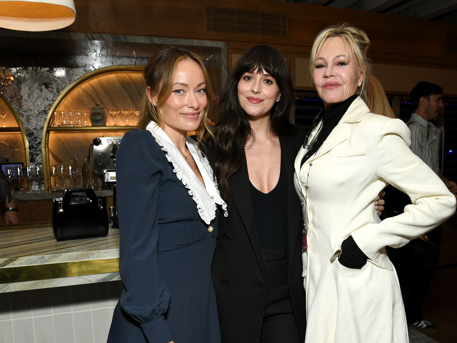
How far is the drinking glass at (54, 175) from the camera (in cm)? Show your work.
Edge pixels: (54, 164), (54, 189)
Real span ~ 30.6 cm
Span in pixels = 189 - 164 = 25 px
Focal length ~ 390 px
Distance = focal length * real span / span in pixels = 390 * 30.6 / 25 = 477.4 cm
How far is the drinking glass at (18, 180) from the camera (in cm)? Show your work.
Edge pixels: (19, 166), (18, 193)
Real span ~ 31.4 cm
Span in pixels = sqrt((19 - 18)**2 + (193 - 166)**2) = 27 px
Distance = focal length * real span / span in pixels = 390 * 31.4 / 27 = 453.6 cm
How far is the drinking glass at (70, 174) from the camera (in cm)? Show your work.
Edge pixels: (70, 162), (70, 187)
Real span ~ 31.4 cm
Span in pixels = 187 - 162 = 25 px
Distance = focal length * real span / span in pixels = 390 * 31.4 / 25 = 489.8 cm
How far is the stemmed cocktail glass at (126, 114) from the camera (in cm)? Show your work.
Edge pixels: (123, 110), (128, 125)
Real span ~ 20.9 cm
Span in pixels = sqrt((128 - 123)**2 + (125 - 110)**2) = 16 px
Distance = focal length * real span / span in pixels = 390 * 20.9 / 16 = 509.4 cm
